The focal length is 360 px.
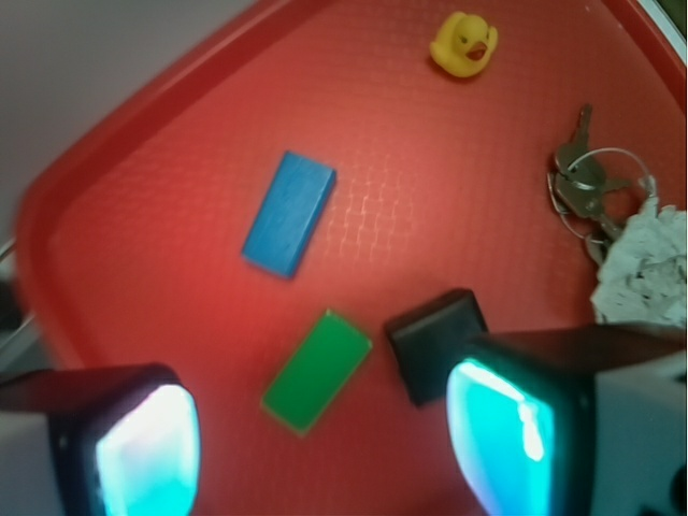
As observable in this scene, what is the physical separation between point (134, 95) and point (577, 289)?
0.27 meters

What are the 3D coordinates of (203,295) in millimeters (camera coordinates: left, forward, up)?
(69, 199, -18)

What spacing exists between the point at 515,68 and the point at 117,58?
215mm

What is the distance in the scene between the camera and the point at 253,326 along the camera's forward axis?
197 millimetres

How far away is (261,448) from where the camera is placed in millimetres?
196

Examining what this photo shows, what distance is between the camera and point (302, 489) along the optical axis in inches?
7.65

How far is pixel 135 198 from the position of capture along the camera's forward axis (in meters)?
0.20

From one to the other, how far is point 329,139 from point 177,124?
0.09 m

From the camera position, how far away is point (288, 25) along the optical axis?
0.20 metres

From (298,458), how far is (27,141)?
22.8cm

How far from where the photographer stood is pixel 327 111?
196mm

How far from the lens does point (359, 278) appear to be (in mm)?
193

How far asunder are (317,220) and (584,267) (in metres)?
0.15

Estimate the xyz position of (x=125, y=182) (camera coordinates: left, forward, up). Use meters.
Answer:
(0.118, 0.203, 0.047)

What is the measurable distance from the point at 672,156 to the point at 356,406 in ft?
0.77

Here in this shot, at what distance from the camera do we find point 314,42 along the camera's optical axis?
0.647 feet

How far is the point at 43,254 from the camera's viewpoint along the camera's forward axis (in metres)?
0.20

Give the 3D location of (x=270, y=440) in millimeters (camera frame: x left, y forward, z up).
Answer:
(32, 195, -99)
